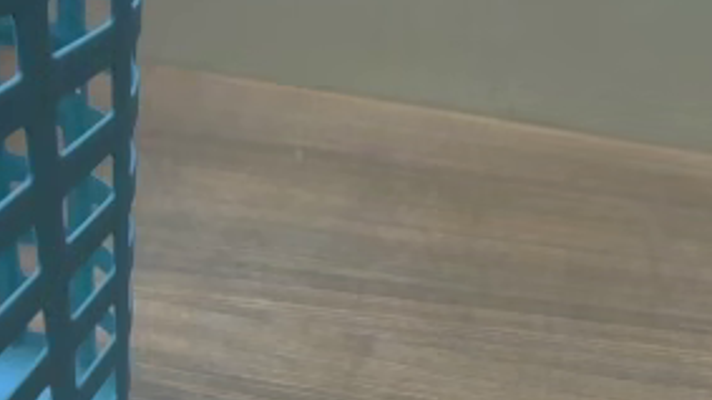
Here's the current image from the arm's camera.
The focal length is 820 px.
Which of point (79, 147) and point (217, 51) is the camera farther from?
point (217, 51)
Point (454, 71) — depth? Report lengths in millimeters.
616 mm
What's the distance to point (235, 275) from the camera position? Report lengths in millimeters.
433 mm
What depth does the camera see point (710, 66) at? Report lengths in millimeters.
559 mm
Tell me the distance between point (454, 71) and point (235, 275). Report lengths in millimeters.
263 mm
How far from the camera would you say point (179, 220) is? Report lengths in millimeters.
478 mm
